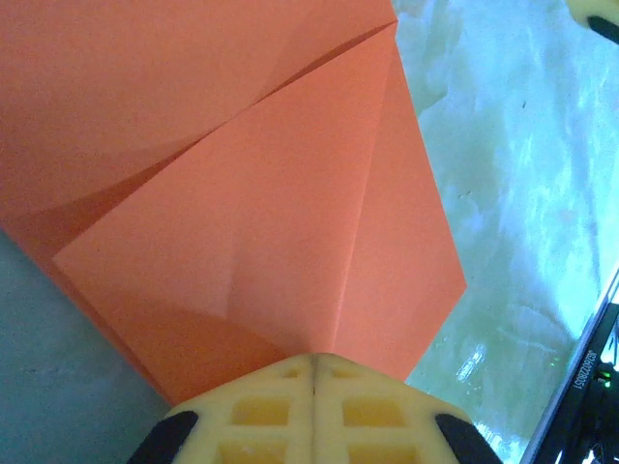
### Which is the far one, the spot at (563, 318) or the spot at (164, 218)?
Looks like the spot at (563, 318).

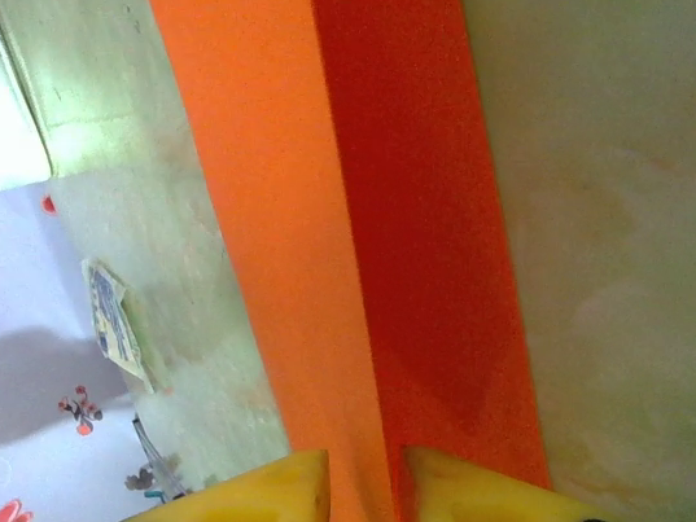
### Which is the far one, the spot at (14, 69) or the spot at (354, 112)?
Looks like the spot at (14, 69).

